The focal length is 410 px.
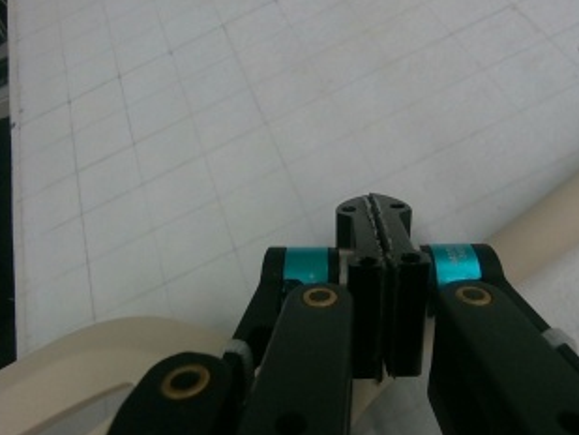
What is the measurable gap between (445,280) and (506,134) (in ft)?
0.220

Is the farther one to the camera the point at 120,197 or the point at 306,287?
the point at 120,197

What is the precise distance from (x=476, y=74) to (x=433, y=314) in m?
0.090

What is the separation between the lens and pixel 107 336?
10.6 cm

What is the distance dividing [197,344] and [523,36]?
5.38 inches

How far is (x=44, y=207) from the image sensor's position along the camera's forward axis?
0.515ft

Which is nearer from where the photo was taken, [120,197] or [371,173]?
[371,173]

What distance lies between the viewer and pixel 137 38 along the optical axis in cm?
18.4

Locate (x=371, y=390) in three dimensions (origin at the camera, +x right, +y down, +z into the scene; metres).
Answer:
(0.019, 0.039, 0.091)

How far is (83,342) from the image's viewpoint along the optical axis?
0.349 feet

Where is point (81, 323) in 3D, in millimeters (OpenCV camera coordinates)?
(-63, 33, 131)

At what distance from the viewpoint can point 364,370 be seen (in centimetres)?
7.3

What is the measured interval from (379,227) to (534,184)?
0.183 ft

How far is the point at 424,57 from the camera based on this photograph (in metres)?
0.135

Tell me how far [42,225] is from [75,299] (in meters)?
0.035

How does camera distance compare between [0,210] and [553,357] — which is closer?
[553,357]

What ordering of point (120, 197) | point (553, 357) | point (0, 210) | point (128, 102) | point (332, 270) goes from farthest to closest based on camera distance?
point (0, 210) > point (128, 102) > point (120, 197) > point (332, 270) > point (553, 357)

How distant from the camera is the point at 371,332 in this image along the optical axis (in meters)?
0.072

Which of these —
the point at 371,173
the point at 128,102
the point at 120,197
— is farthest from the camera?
the point at 128,102

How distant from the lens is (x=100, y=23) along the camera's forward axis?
19.7 centimetres

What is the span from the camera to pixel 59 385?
10.2cm

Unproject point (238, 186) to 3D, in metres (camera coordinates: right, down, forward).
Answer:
(-0.016, -0.010, 0.135)

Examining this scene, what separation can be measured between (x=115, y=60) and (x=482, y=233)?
0.539ft
